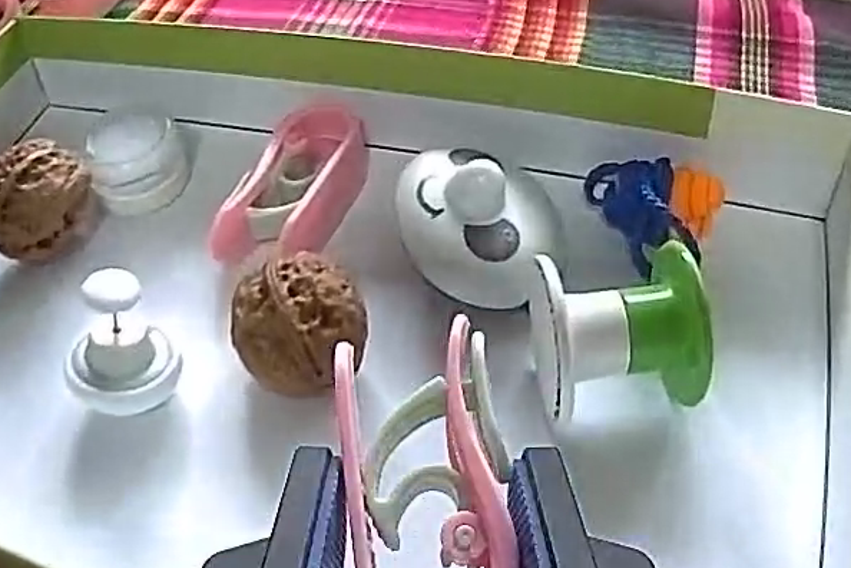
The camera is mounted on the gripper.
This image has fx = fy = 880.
Planning a pinch grasp: is the walnut at (298, 306) narrower than the 1 centimetre finger gap?
=> No.
How do the pink clip at (307, 177) and the white knob at (474, 190) compare, which is closer to the camera?
=> The white knob.
The pink clip at (307, 177) — real length? Round it.
=> 4 centimetres.
Exceeds 3.5 centimetres in width: the pink clip at (307, 177)?
=> No.
What depth would a depth sensor at the camera report for the walnut at (298, 306)? Round it.
=> 18 centimetres.
